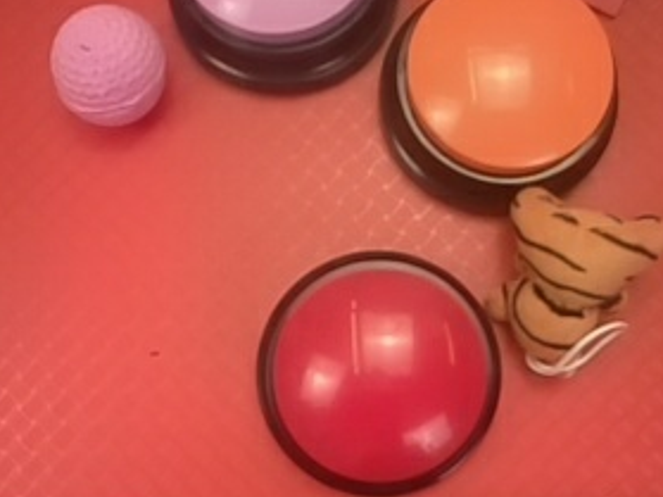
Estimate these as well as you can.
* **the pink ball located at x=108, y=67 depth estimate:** 27.8 centimeters.
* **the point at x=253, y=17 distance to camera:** 27.7 centimeters.
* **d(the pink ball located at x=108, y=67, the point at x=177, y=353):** 10.3 centimeters.
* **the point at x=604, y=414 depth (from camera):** 28.5 centimeters.
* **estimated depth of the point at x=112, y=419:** 28.8 centimeters.
